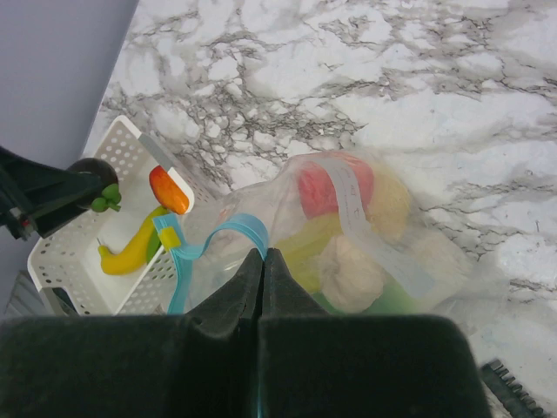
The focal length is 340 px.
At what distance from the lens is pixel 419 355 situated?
0.03 meters

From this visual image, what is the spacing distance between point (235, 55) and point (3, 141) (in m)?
0.43

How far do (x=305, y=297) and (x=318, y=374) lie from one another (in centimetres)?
6.0

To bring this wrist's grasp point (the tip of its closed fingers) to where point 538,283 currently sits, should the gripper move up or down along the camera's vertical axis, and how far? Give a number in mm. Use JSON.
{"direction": "down", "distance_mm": 47}

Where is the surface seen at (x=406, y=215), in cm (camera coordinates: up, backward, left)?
(-0.5, -36.3, -13.4)

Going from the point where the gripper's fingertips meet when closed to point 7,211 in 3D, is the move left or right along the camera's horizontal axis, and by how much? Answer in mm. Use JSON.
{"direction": "left", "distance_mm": 276}

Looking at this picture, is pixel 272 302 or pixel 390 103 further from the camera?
pixel 390 103

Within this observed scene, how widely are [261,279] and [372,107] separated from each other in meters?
0.35

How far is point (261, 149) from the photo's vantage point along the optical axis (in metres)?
0.47

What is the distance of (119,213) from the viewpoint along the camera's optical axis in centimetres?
57.5

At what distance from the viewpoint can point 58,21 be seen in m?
0.59

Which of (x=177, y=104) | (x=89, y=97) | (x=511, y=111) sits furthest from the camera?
(x=89, y=97)

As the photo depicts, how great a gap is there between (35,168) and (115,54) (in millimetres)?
425

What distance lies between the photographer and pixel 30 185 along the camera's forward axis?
0.36 metres

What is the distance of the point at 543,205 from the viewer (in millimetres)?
319

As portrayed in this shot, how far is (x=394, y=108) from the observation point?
39.6cm

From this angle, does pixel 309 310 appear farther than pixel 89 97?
No

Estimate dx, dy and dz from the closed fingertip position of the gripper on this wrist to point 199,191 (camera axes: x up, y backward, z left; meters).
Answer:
(0.045, -0.295, 0.099)

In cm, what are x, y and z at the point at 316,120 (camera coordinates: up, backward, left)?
(11.6, -43.8, -4.6)

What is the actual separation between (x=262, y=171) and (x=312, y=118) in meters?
0.10

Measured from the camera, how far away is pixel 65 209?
424 millimetres

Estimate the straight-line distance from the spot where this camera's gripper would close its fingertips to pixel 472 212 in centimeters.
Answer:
28.1

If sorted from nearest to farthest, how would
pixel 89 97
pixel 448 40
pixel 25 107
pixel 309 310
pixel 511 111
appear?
1. pixel 309 310
2. pixel 511 111
3. pixel 448 40
4. pixel 25 107
5. pixel 89 97

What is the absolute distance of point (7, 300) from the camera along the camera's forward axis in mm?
688

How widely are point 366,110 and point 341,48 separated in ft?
0.31

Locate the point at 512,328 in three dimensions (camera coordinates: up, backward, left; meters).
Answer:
(-0.110, -0.317, -0.217)

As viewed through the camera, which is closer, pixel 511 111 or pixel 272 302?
pixel 272 302
